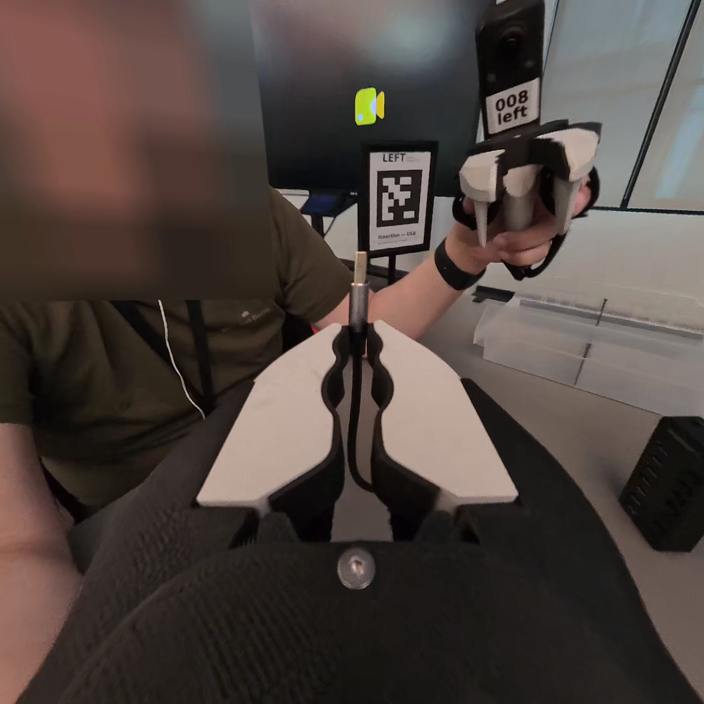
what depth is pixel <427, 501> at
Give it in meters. Around 0.066 m.
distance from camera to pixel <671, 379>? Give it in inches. Somewhere near 14.5 in.
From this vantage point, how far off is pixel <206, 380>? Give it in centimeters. Maybe 42.9 cm.
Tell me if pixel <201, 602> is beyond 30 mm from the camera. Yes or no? yes
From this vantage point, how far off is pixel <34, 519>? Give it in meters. 0.240 m from the camera.
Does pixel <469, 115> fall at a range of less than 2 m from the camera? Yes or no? yes
